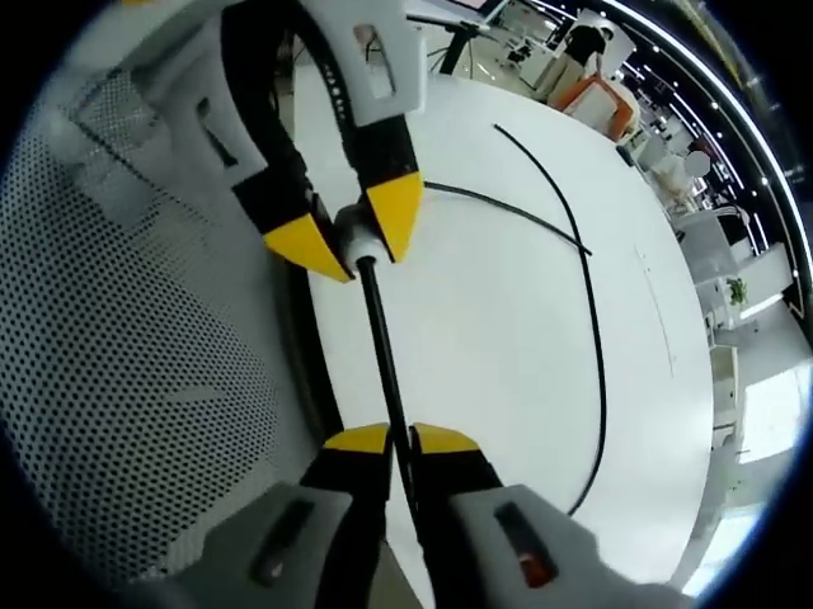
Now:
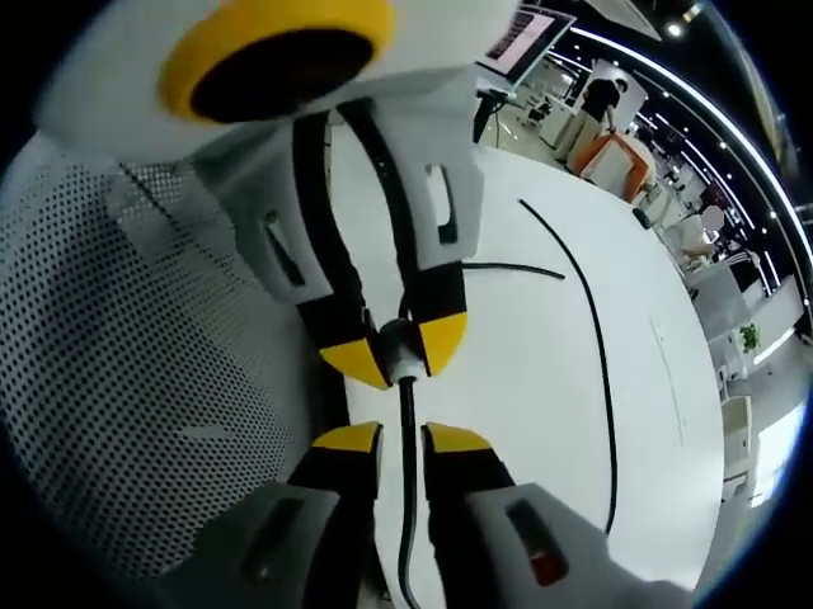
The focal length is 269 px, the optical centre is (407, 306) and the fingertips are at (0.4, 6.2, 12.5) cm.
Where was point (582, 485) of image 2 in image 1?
[569, 434]
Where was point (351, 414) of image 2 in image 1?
[328, 363]
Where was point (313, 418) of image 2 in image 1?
[294, 374]
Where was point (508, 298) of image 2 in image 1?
[485, 227]
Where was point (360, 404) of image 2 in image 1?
[335, 349]
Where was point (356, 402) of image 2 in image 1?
[331, 348]
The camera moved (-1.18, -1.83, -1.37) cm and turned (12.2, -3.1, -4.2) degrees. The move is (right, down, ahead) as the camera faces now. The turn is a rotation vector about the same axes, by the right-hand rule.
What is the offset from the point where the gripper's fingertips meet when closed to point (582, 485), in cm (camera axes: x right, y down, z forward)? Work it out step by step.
Match in image 1: (569, 434)
Lens distortion: too large to triangulate
Depth by eye ≈ 19.4 cm
Right of the camera ≈ 18.9 cm
Down from the camera ≈ 19.3 cm
From the fingertips = (right, down, depth) - fingertips = (18.9, 19.3, 19.4) - (0.4, 6.2, 12.5) = (18.5, 13.1, 6.9) cm
Would the fingertips close on that exact spot? no
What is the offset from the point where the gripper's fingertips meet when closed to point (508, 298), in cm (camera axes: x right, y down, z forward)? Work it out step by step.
Match in image 1: (485, 227)
Lens distortion: too large to triangulate
Depth by eye ≈ 28.6 cm
Right of the camera ≈ 11.4 cm
Down from the camera ≈ -0.9 cm
From the fingertips = (right, down, depth) - fingertips = (11.4, -0.9, 28.6) - (0.4, 6.2, 12.5) = (11.0, -7.1, 16.1) cm
Would the fingertips close on that exact spot? no
